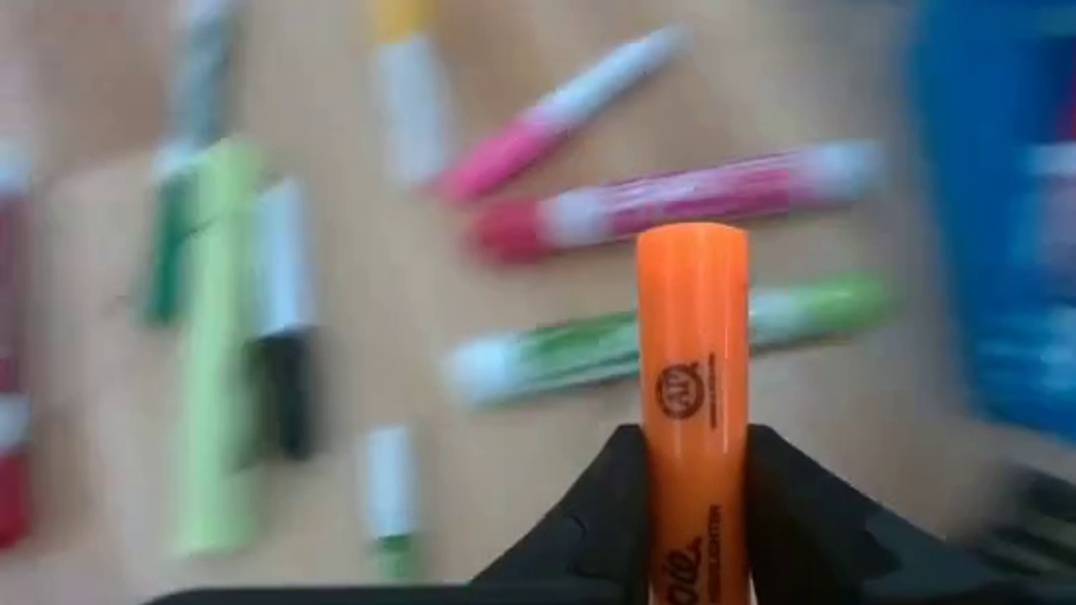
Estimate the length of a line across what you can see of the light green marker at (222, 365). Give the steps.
Physical size ≈ 12.1 cm
Edges: (214, 550), (233, 141)
Size in pixels = √((233 - 214)² + (550 - 141)²) = 409 px
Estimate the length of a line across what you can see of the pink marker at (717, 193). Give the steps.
Physical size ≈ 13.1 cm
Edges: (473, 239), (878, 164)
Size in pixels = √((878 - 473)² + (239 - 164)²) = 412 px
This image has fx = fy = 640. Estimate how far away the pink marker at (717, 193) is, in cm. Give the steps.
Distance from the camera = focal length × physical size / size in pixels = 640 × 13.1 / 412 = 20.3 cm
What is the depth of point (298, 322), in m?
0.185
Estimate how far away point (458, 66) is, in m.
0.217
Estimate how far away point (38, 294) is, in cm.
19.5
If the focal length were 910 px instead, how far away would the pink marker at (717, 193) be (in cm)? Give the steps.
Distance from the camera = focal length × physical size / size in pixels = 910 × 13.1 / 412 = 28.9 cm
